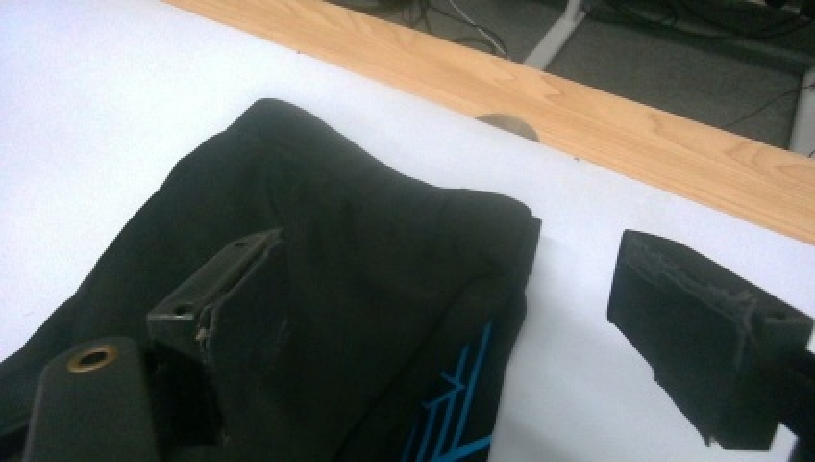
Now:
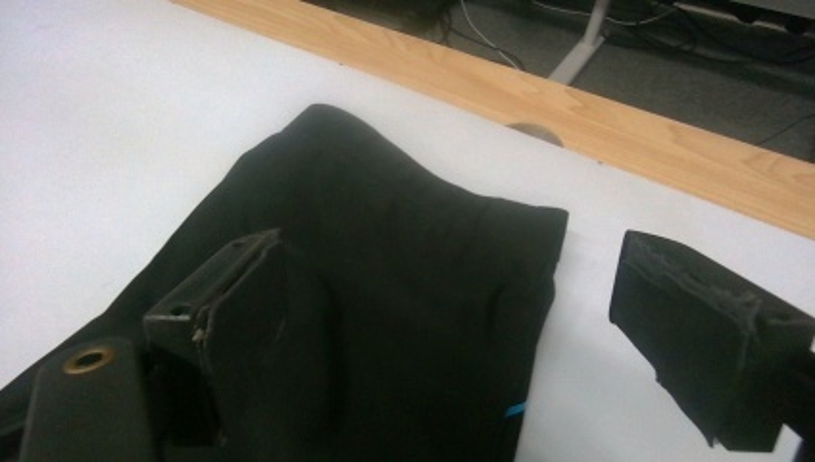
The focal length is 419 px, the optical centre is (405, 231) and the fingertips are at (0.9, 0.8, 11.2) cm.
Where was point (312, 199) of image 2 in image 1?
[260, 204]
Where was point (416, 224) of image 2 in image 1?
[374, 222]
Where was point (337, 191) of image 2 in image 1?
[286, 192]
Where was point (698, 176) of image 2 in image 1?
[680, 168]
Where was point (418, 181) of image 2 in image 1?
[374, 177]
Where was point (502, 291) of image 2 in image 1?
[469, 286]
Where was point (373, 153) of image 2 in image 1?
[326, 149]
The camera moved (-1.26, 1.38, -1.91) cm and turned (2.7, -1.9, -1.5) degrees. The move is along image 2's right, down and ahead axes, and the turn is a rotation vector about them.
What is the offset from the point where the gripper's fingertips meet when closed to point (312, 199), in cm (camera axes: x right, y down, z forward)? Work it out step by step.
In image 1: (260, 204)
Lens distortion: small
With the camera's turn undone = (260, 204) rotated by (-2.7, 1.9, 1.5) degrees = (276, 220)
Shift in x = 276 - 312 = -36 px
Pixels from centre = 276 - 405 = -129 px
Depth = (focal length · move right - pixels from centre · move ahead) / shift = (419 · (-1.26) - (-129) · (-1.91)) / (-36) = (-527.94 - 246.39) / (-36) = -774.33 / (-36) = 21.5 cm
Right of the camera = (x - centre x) · depth / focal length = (312 - 405) · 21.5 / 419 = -4.8 cm
Down from the camera = (y - centre y) · depth / focal length = (199 - 231) · 21.5 / 419 = -1.6 cm
From the fingertips = (right, down, depth) - fingertips = (-4.8, -1.6, 21.5) - (0.9, 0.8, 11.2) = (-5.7, -2.4, 10.3) cm
Between the fingers? no
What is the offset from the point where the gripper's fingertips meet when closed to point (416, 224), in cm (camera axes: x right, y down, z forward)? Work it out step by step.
In image 1: (374, 222)
Lens distortion: small
With the camera's turn undone = (374, 222) rotated by (-2.7, 1.9, 1.5) degrees = (388, 241)
Shift in x = 388 - 416 = -28 px
Pixels from centre = 388 - 405 = -17 px
Depth = (focal length · move right - pixels from centre · move ahead) / shift = (419 · (-1.26) - (-17) · (-1.91)) / (-28) = (-527.94 - 32.47) / (-28) = -560.41 / (-28) = 20.0 cm
Right of the camera = (x - centre x) · depth / focal length = (416 - 405) · 20.0 / 419 = 0.5 cm
Down from the camera = (y - centre y) · depth / focal length = (224 - 231) · 20.0 / 419 = -0.3 cm
From the fingertips = (right, down, depth) - fingertips = (0.5, -0.3, 20.0) - (0.9, 0.8, 11.2) = (-0.4, -1.1, 8.8) cm
Between the fingers? no
